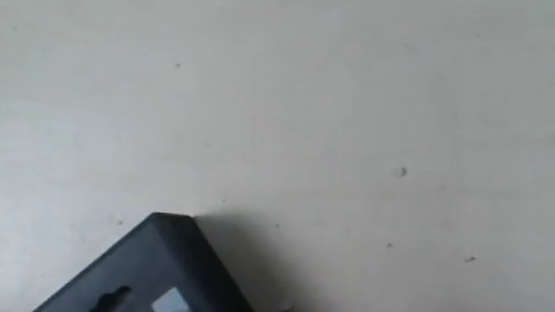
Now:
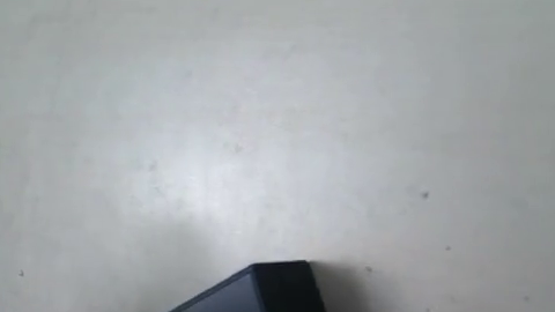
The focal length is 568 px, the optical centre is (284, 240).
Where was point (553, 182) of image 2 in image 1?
[197, 206]
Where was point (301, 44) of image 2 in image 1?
[11, 111]
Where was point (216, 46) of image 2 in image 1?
out of view
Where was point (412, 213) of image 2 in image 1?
[111, 236]
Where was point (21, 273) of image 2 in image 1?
out of view
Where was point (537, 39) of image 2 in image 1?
[177, 114]
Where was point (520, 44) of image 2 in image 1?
[168, 117]
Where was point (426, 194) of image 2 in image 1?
[119, 222]
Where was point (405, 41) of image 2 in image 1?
[92, 112]
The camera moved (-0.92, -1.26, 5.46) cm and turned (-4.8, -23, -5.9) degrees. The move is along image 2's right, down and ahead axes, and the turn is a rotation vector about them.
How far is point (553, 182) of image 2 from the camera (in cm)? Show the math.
Same point in image 1: (197, 206)
Lens distortion: small
Without the rotation = (197, 206) rotated by (4.8, 23, 5.9) degrees = (435, 159)
Parallax in x = 435 − 553 = -118 px
Pixels from centre = 435 − 284 = 151 px
Depth = (focal length × move right − pixels from centre × move ahead) / parallax = (568 × (-0.92) − 151 × 5.46) / (-118) = (-522.56 − 824.46) / (-118) = -1347.02 / (-118) = 11.4 cm
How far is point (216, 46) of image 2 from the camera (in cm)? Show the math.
Same point in image 1: out of view, so can't triangulate
Estimated depth ≈ 18.2 cm
